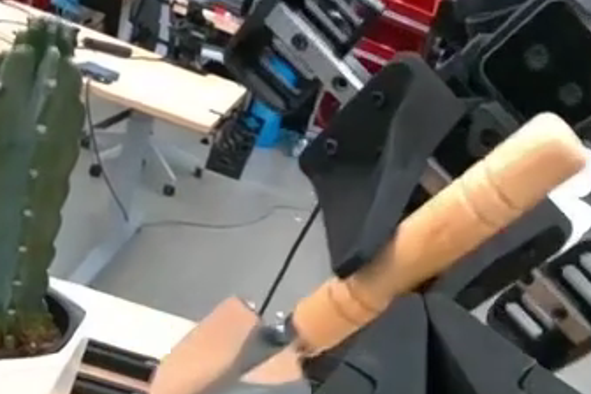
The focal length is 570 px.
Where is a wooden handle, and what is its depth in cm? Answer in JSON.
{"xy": [537, 159], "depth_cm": 13.0}
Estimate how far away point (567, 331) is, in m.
0.229
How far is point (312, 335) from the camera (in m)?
0.167
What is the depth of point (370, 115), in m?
0.196
